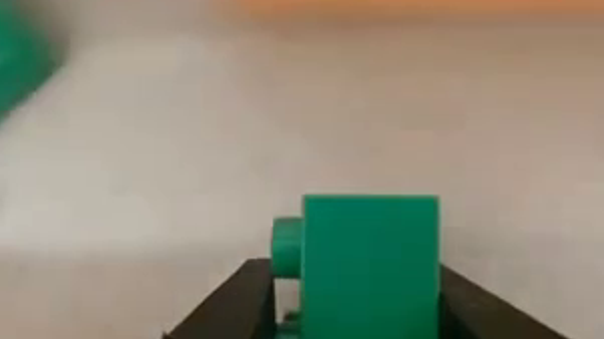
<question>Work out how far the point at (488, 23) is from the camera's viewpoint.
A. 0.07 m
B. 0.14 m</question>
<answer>B.</answer>
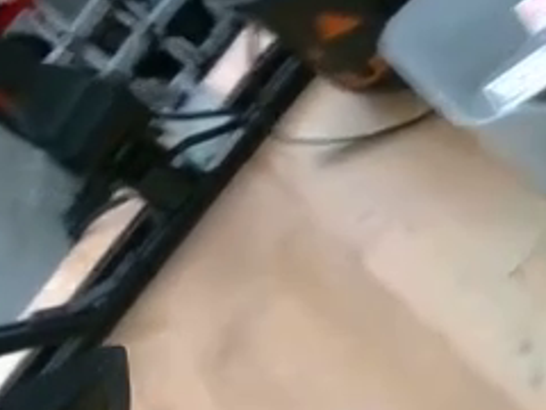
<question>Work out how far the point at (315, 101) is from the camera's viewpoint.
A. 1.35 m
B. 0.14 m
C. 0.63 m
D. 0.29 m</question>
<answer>C.</answer>
